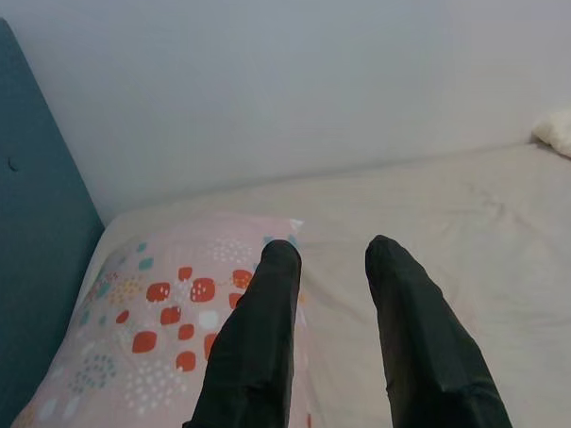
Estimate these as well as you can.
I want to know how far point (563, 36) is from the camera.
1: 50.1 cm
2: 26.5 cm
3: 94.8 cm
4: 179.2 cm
3
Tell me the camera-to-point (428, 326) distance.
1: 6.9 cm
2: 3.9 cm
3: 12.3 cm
1
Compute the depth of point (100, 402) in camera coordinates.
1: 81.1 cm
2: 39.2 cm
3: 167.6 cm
2
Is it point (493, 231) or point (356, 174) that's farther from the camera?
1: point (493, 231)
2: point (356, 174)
2
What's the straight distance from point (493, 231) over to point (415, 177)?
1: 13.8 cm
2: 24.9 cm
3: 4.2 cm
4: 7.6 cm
2
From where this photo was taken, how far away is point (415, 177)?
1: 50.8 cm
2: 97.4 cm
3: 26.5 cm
2
